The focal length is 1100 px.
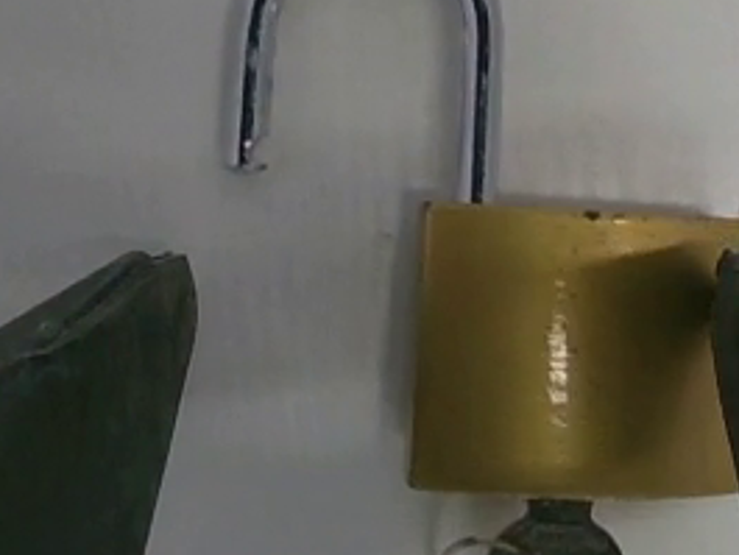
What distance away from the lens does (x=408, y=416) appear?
0.163m

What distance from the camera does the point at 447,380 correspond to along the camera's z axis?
0.486ft

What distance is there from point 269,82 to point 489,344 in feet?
0.160

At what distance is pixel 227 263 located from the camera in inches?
6.27

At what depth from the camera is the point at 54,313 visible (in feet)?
0.392

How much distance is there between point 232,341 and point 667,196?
0.068 meters

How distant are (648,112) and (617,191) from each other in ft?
0.042

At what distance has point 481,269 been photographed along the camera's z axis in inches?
5.74

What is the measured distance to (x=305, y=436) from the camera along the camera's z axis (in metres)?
0.162

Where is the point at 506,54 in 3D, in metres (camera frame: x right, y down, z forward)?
(0.020, -0.033, 0.160)

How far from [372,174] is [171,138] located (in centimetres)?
2.9

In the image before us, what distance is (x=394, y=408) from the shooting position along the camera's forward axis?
0.163 metres

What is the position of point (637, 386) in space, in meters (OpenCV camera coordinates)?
(0.036, 0.014, 0.147)

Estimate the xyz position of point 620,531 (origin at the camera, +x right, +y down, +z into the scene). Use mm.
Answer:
(38, 38, 167)

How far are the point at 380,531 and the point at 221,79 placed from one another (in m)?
0.069

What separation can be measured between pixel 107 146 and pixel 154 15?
20 millimetres

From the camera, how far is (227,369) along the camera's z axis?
0.526 ft

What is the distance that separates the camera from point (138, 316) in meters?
0.130
